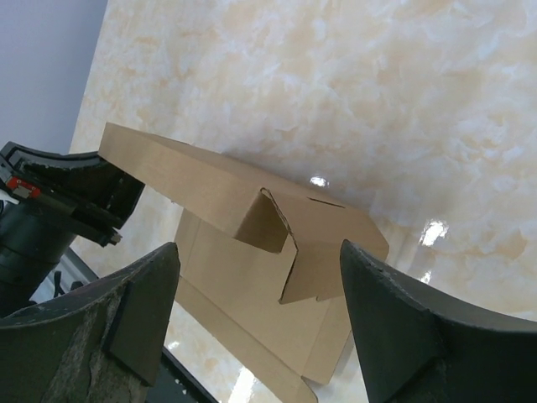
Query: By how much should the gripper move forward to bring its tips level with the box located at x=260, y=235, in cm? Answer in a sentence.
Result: The fingertips would come level with the box located at x=260, y=235 after a forward move of 2.4 centimetres.
